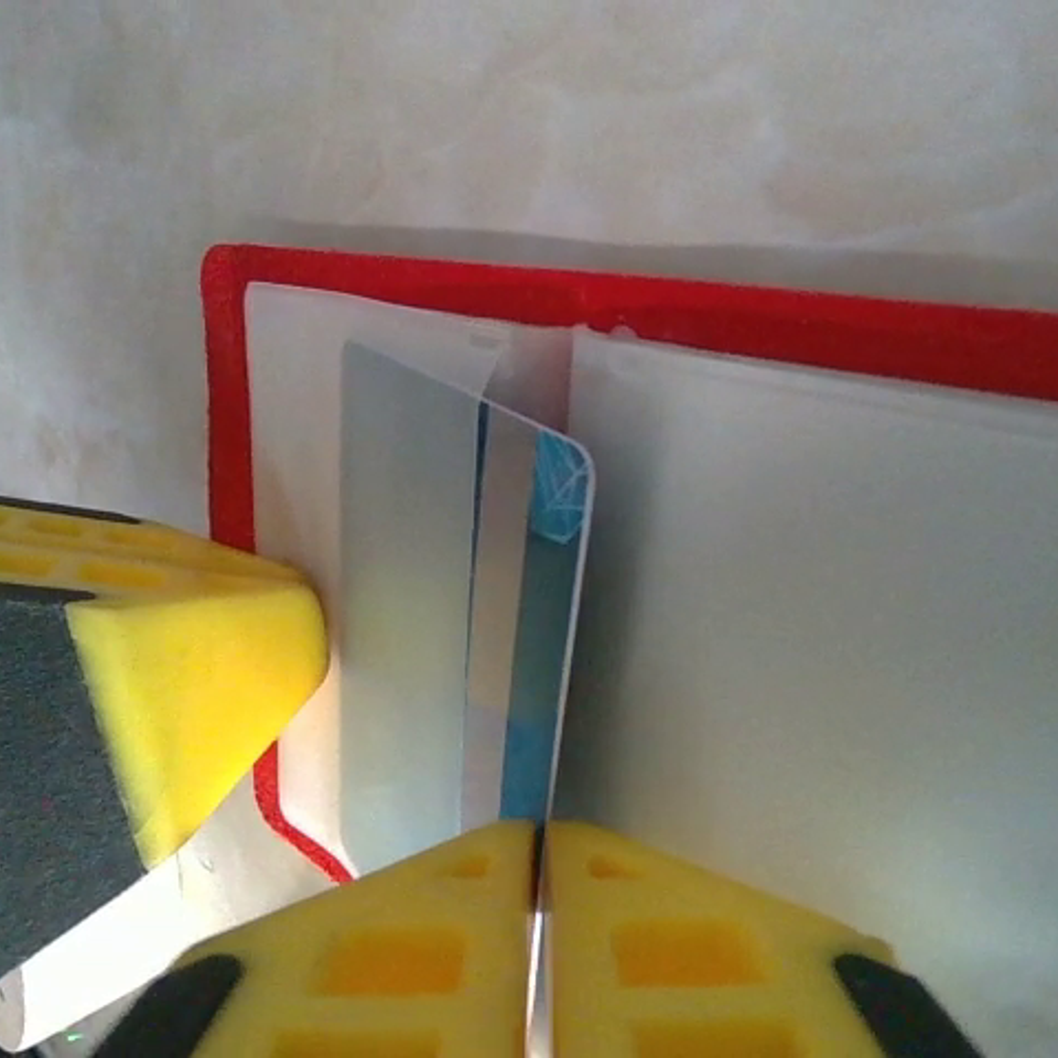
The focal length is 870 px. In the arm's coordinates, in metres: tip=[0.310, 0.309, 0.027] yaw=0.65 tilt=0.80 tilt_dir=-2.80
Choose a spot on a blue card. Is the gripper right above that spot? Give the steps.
Blue card: at (470, 618)
Spot straight below the gripper: (611, 822)
Error right in the image: about -0.019 m
Error up in the image: about 0.022 m
Image right, in the arm's axes = (cos(yaw), sin(yaw)) = (cos(0.65), sin(0.65)) = (0.796, 0.605)
Image up, in the arm's axes = (-sin(yaw), cos(yaw)) = (-0.605, 0.796)
Move = error right * image right + error up * image up = -0.019 * (0.796, 0.605) + 0.022 * (-0.605, 0.796) = (-0.028, 0.006) m
New position = tip + move = (0.310, 0.309) + (-0.028, 0.006) = (0.282, 0.315) m
Distance to move = sqrt((-0.028)^2 + 0.006^2) = 0.029 m
Lined up (within 0.02 m)? 0.029 >= 0.02, so no
